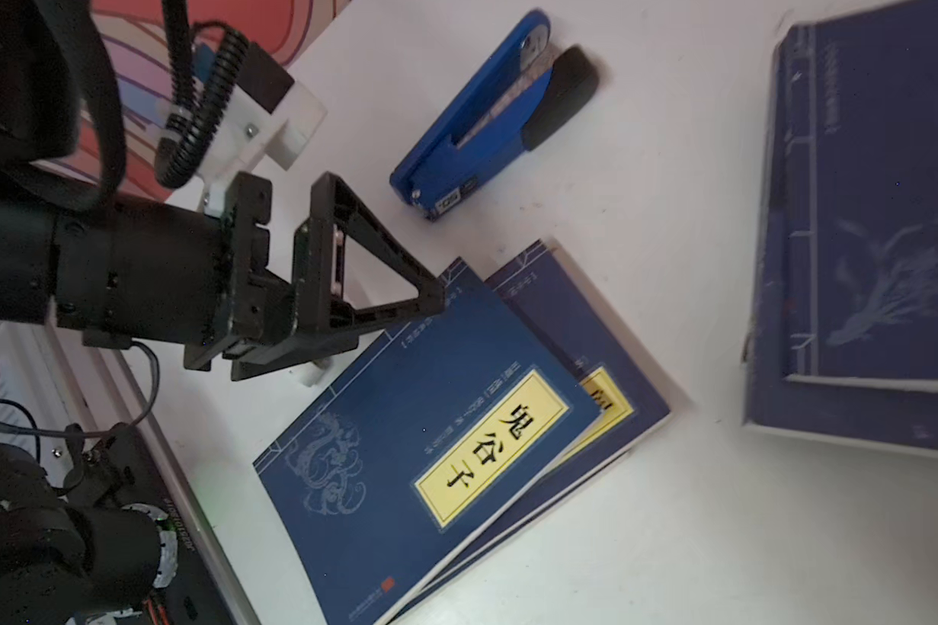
Quick check: is the blue stapler more than 100 mm wide?
Options: No | Yes
No
How do I get the yellow title label at [528, 411] to the location of the blue stapler at [533, 84]? Answer in camera directions: left/right, up/down, forward/back.
Options: right 10 mm, up 205 mm, forward 59 mm | right 10 mm, down 205 mm, forward 59 mm
right 10 mm, up 205 mm, forward 59 mm
